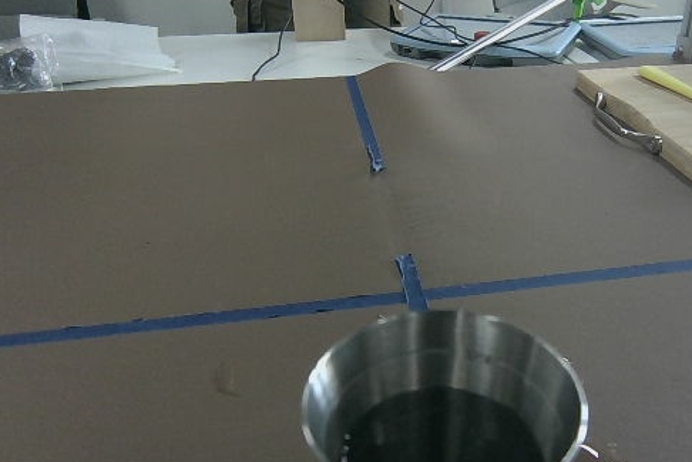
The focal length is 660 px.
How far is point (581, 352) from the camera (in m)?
0.302
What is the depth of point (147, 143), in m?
0.523
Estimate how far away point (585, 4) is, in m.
1.300
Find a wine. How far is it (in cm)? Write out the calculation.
Pixel: (442, 449)
Opposite edges: (343, 446), (537, 446)
Size in pixels = 537 - 343 = 194 px
Actual size ≈ 3.8 cm
Depth = focal length · actual size / size in pixels = 660 · 3.8 / 194 = 12.9 cm
